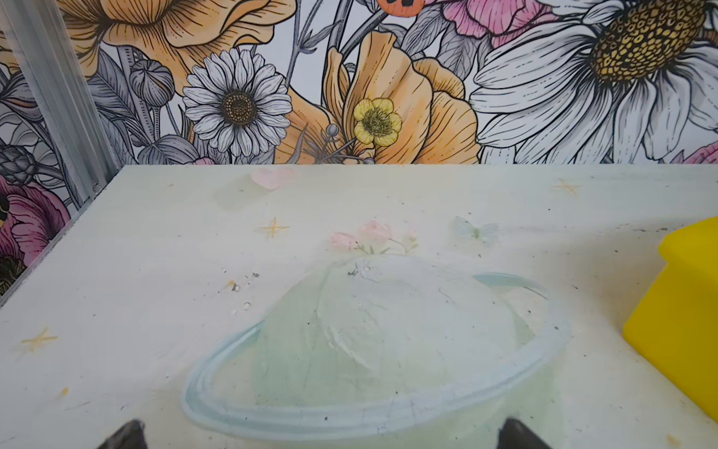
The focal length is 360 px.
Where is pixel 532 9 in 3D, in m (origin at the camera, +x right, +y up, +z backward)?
(0.175, 0.205, -0.394)

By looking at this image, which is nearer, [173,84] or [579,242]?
[579,242]

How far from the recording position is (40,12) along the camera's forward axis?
1.118 ft

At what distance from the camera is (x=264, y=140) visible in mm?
451

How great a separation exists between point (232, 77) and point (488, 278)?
0.338 meters

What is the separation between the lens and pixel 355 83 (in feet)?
1.381

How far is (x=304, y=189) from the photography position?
398 mm

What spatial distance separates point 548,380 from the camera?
0.235 meters

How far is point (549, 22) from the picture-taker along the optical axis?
40.2 cm

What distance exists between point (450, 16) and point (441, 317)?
294 millimetres

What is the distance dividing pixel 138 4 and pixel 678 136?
0.647m

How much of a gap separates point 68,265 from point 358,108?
334mm

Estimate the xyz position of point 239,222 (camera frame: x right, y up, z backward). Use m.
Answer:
(-0.121, 0.002, -0.347)

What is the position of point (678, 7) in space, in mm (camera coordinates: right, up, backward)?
(321, 204, -406)

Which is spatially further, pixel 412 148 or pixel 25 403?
pixel 412 148

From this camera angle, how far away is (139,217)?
34.4 centimetres

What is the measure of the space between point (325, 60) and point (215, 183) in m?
0.179

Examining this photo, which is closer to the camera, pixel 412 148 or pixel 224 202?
pixel 224 202

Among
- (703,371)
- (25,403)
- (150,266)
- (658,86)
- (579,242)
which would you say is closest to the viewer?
(25,403)

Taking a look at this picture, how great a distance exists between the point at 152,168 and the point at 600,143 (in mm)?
559

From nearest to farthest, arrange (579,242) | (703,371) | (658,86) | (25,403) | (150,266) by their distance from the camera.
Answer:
(25,403), (703,371), (150,266), (579,242), (658,86)

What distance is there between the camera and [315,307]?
0.269 m

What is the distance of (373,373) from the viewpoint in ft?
0.756
